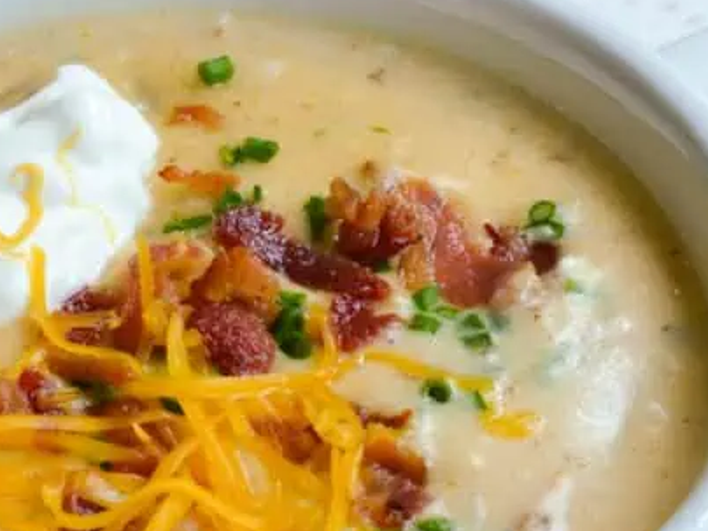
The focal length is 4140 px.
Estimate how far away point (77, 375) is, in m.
0.401
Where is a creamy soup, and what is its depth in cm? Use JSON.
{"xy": [174, 363], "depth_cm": 39.4}
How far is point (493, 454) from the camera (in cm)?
39.1
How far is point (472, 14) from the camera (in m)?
0.432
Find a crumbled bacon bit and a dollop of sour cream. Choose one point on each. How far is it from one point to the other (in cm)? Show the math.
Crumbled bacon bit: pixel (423, 239), depth ≈ 41.2 cm
Dollop of sour cream: pixel (14, 205), depth ≈ 41.2 cm
Difference in the image plane ≈ 4.1 cm
Depth difference = 41.2 − 41.2 = 0.0 cm
Distance = √(difference in the image plane² + depth difference²) = √(4.1² + 0.0²) = 4.1 cm
